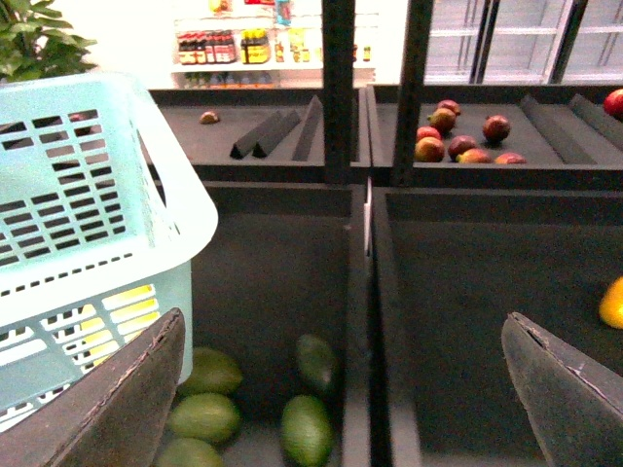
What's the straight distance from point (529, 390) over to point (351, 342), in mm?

404

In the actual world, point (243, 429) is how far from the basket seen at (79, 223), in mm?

301

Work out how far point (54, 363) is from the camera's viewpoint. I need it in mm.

233

